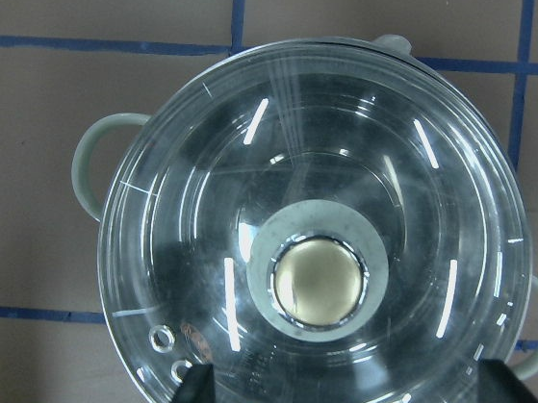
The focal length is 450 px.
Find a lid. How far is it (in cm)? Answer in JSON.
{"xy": [315, 232], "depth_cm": 20.0}
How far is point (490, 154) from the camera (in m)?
0.258
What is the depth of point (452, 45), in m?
0.376
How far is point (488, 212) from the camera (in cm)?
26.8
